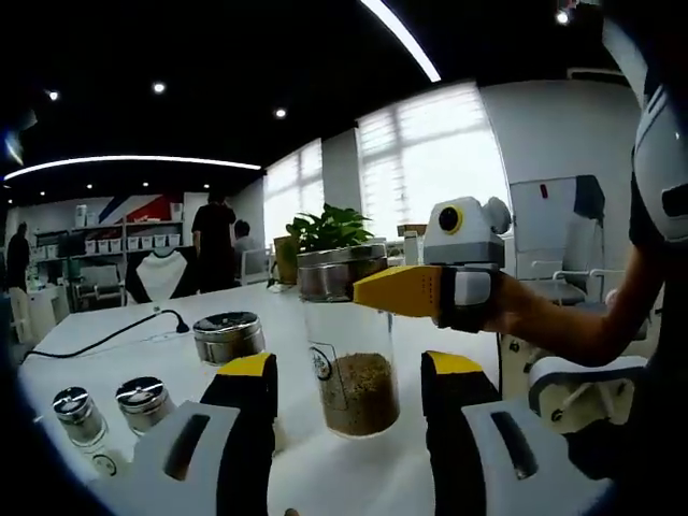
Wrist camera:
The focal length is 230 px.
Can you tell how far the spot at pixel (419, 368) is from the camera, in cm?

26.8

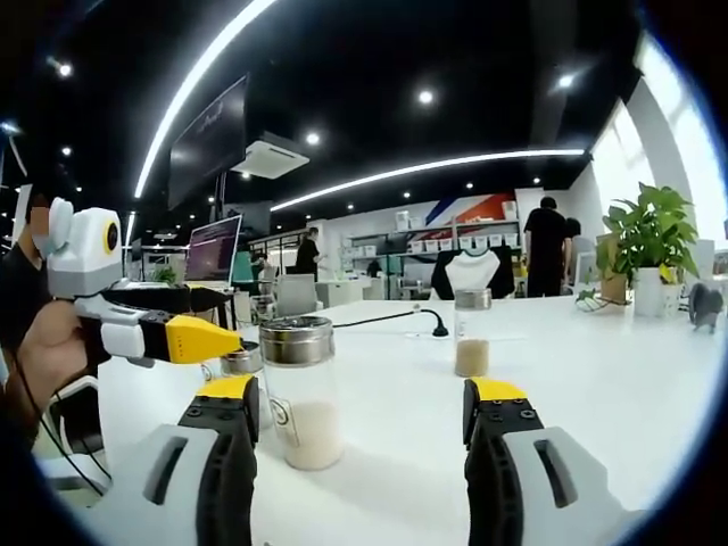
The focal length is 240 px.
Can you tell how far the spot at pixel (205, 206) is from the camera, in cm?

430.5

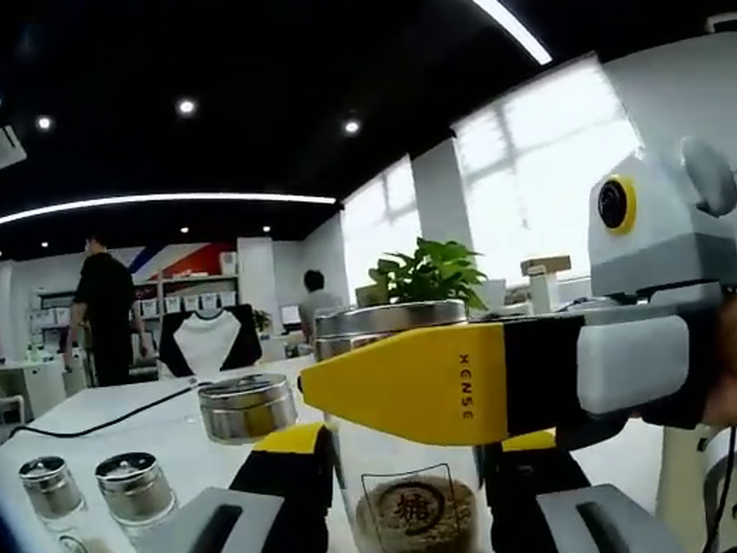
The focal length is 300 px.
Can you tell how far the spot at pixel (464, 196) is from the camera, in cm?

268.2

